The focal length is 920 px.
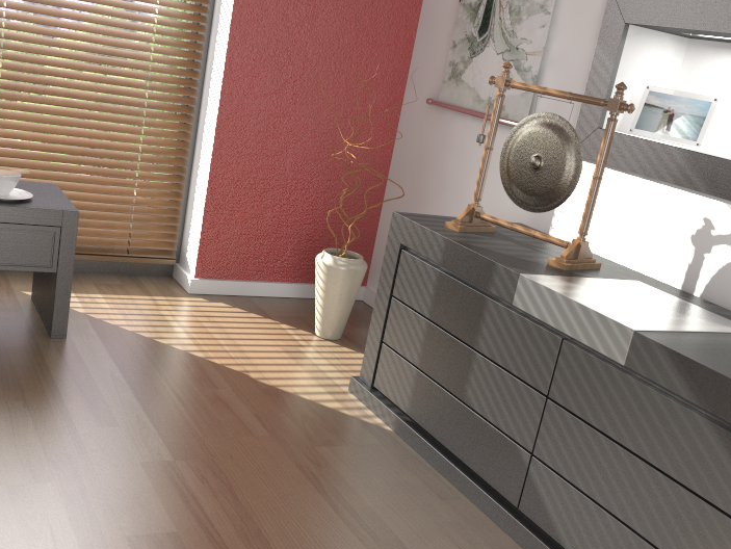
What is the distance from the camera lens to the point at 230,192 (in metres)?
3.66

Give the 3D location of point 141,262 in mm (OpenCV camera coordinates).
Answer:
(-913, -49, 3740)

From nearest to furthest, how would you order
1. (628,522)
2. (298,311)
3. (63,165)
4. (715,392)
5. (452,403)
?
(715,392), (628,522), (452,403), (63,165), (298,311)

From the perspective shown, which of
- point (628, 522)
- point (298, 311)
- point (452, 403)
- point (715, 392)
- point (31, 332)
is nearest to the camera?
point (715, 392)

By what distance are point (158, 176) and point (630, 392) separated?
2308 mm

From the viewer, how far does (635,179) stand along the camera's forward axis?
2744mm

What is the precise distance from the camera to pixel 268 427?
2.59 meters

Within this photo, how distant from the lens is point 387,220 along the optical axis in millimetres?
3961

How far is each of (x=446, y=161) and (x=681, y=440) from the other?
1.94 m

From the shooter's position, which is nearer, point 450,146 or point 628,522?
point 628,522

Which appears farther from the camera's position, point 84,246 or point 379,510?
point 84,246

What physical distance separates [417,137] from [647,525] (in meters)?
2.20

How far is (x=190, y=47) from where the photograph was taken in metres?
3.59

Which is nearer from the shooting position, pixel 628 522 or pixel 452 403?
pixel 628 522

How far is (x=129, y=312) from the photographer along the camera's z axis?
332 cm

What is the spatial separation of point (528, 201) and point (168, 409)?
117 centimetres

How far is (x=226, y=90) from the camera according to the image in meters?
3.53

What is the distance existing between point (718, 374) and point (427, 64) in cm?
226

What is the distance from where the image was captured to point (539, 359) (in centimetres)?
222

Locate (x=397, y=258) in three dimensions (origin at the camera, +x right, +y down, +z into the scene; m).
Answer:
(0.10, -0.05, 2.81)

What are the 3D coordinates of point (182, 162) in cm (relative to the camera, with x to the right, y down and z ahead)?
(-74, -45, 371)

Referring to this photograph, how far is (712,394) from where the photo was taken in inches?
70.3

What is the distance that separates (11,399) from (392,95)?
6.82ft
